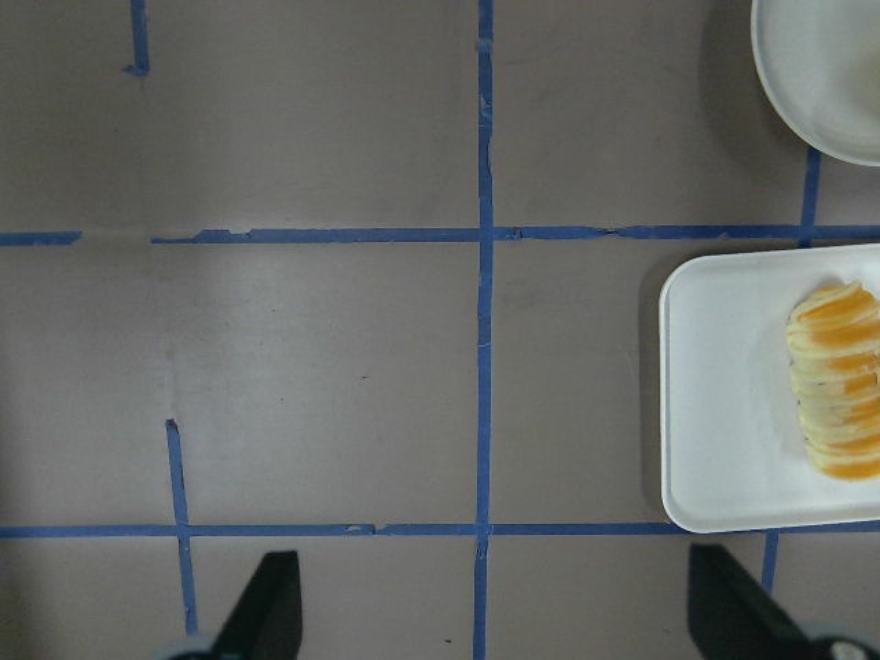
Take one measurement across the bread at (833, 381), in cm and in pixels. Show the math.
True span ≈ 14.2 cm
Endpoints: (833, 286), (833, 476)
Span in the image = 476 - 286 = 190 px
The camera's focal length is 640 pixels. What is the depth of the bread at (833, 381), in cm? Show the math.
Depth = focal length * true span / span in the image = 640 * 14.2 / 190 = 47.8 cm
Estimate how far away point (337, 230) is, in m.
0.473
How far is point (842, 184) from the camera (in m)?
0.467
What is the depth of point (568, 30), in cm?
44.7
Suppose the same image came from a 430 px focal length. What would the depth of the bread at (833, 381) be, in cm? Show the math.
Depth = focal length * true span / span in the image = 430 * 14.2 / 190 = 32.1 cm
